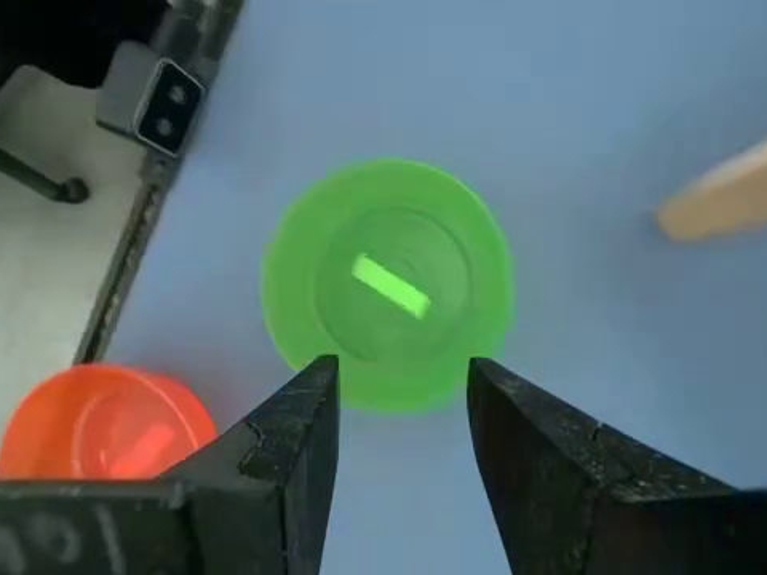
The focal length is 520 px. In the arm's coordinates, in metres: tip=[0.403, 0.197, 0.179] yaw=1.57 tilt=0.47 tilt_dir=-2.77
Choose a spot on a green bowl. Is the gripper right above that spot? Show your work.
Green bowl: at (389, 361)
Going straight down, the gripper lands at: (433, 350)
Error right in the picture ≈ -0.023 m
Error up in the picture ≈ -0.006 m
Picture right, in the arm's axes = (cos(yaw), sin(yaw)) = (cos(1.57), sin(1.57)) = (0.001, 1.000)
Picture up, in the arm's axes = (-sin(yaw), cos(yaw)) = (-1.000, 0.001)
Move = error right × picture right + error up × picture up = -0.023 × (0.001, 1.000) + (-0.006) × (-1.000, 0.001) = (0.006, -0.023) m
Target = tip + move = (0.403, 0.197) + (0.006, -0.023) = (0.409, 0.174) m
Length of the move = √(0.006² + (-0.023)²) = 0.024 m
Lined up (within 0.02 m)? 0.024 ≥ 0.02, so no
